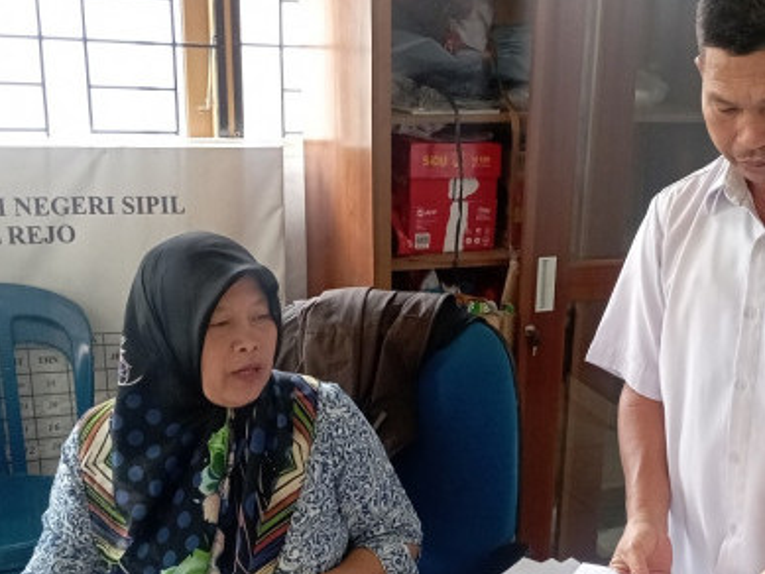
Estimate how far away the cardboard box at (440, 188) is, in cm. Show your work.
Endpoints: (447, 139), (447, 253)
Real span ≈ 24.9 cm
Span in the image = 253 - 139 = 114 px
Focal length ≈ 1090 px
Depth = focal length · real span / span in the image = 1090 · 24.9 / 114 = 238.1 cm
